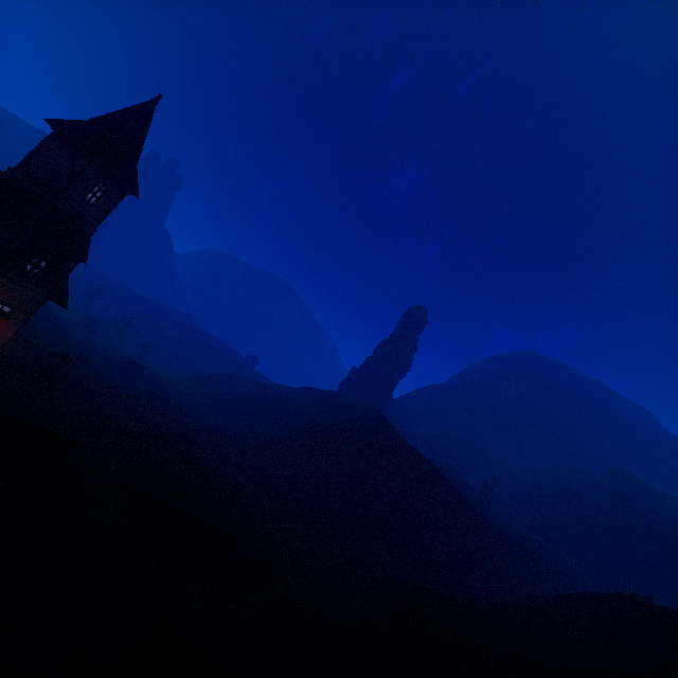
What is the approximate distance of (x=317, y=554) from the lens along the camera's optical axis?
21469 millimetres

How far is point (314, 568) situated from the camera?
19.1 meters

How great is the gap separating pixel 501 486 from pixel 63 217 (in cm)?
6829

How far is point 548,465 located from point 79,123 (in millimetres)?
93808

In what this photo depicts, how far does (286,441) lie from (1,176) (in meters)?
32.6

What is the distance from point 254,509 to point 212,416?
99.9 ft

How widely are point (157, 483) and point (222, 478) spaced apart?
8.27 m

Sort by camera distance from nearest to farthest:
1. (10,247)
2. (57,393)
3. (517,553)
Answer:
(10,247), (57,393), (517,553)

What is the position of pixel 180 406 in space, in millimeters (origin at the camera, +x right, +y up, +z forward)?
(-20746, -8812, 44406)

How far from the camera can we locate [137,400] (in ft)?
110

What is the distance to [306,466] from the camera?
3556 centimetres

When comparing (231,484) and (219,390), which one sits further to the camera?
(219,390)

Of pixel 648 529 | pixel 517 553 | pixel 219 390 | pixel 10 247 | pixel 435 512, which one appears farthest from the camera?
pixel 219 390

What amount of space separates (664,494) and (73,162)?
86.5 meters

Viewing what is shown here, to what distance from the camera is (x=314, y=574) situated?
59.9 ft

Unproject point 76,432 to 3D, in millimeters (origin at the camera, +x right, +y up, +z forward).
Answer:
(-13946, -4987, 18031)

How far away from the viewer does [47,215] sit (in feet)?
60.4

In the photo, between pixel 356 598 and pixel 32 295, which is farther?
pixel 32 295

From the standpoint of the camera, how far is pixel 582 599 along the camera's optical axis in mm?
19906

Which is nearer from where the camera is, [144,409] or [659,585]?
[144,409]

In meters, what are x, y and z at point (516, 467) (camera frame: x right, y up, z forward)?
(33.73, -24.47, 64.44)

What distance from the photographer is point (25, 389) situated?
1945 centimetres

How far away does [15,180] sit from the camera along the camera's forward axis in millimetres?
18734
